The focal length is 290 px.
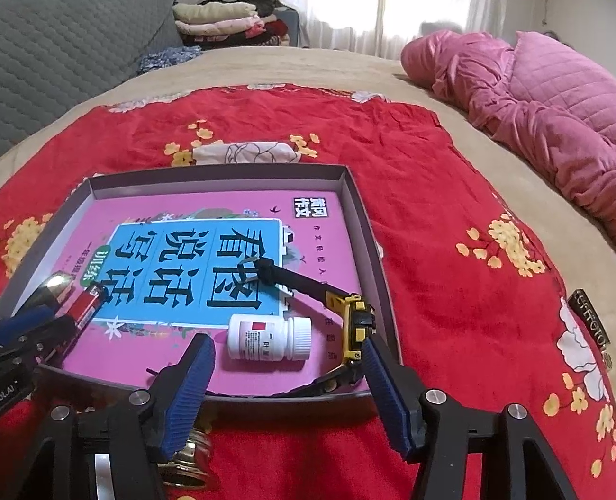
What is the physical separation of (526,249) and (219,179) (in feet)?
1.147

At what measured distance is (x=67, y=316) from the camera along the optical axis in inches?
5.69

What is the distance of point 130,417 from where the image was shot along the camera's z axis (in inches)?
2.30

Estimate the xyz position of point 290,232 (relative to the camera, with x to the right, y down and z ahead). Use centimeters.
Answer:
(-1.5, -1.5, 25.4)

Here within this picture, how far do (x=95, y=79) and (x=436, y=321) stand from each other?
1.266m

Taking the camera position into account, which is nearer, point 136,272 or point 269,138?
point 136,272

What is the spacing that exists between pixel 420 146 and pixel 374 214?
0.691ft

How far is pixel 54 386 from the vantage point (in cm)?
13.4

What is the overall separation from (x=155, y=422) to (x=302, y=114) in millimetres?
505

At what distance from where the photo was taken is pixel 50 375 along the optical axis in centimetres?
12.0

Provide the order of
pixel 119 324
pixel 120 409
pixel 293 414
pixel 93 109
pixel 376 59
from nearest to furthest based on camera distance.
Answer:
pixel 120 409 < pixel 293 414 < pixel 119 324 < pixel 93 109 < pixel 376 59

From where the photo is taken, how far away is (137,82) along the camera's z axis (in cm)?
78.0

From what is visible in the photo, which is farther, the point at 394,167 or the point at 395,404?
the point at 394,167

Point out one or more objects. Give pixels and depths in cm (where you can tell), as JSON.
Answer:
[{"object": "pink quilted coat", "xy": [556, 129]}, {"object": "shallow grey tray", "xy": [363, 213], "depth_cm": 23.5}, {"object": "grey sofa", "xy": [12, 62]}, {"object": "white pill bottle", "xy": [270, 339], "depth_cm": 15.2}]

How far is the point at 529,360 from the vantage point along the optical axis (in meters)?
0.174

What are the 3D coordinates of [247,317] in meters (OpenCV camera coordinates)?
(-0.034, 0.038, 0.160)

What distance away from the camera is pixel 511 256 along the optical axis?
252mm

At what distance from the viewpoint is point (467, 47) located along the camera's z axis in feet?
2.022
